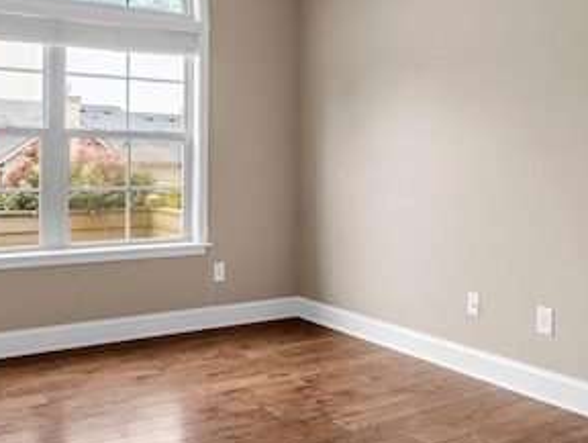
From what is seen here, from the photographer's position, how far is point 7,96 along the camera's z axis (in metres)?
3.92

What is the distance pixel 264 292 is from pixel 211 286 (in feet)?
1.38

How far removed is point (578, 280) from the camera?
10.5ft

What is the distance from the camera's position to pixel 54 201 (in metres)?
4.10

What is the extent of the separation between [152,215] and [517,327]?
2292mm

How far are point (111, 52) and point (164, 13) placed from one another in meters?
0.42

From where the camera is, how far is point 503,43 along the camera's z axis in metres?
3.46

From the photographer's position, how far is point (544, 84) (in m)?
3.28

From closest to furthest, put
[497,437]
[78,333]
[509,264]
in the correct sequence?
[497,437]
[509,264]
[78,333]

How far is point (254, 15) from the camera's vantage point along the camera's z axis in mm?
4654

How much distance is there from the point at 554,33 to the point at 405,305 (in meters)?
1.73

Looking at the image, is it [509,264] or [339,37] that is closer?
[509,264]

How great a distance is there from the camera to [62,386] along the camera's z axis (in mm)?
3453

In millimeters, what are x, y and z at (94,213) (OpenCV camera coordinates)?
(-1228, -57, 4263)

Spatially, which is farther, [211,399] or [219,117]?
[219,117]

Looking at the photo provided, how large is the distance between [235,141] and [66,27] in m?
1.31

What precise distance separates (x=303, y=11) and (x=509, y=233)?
226 centimetres

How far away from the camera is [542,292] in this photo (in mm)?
3364

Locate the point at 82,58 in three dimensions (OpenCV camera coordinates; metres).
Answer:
(-1.29, -1.00, 4.13)

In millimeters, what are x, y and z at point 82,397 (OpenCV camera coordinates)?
(-992, 813, 3312)

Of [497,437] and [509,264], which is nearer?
[497,437]

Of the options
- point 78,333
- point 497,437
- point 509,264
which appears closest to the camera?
point 497,437

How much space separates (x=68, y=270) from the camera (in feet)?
13.5
